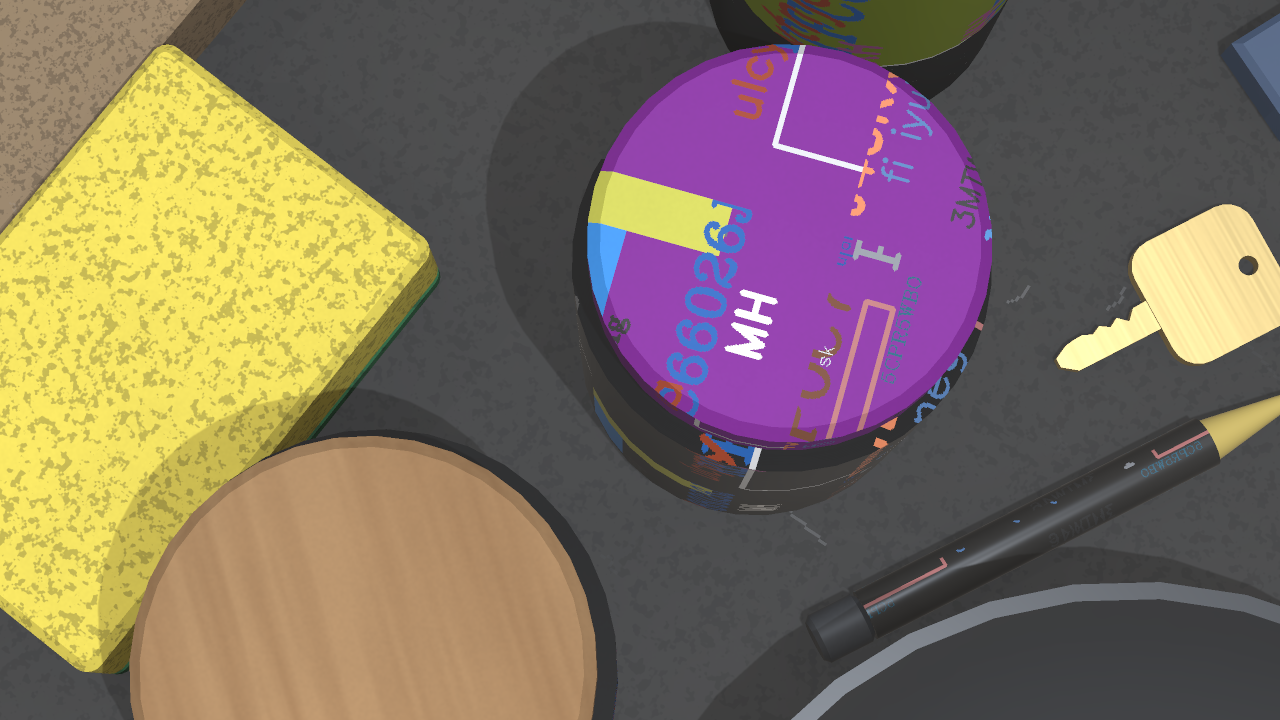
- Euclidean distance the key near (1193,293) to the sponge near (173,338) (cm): 20.0
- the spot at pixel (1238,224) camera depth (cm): 47.6
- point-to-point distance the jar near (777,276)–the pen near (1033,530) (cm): 11.9
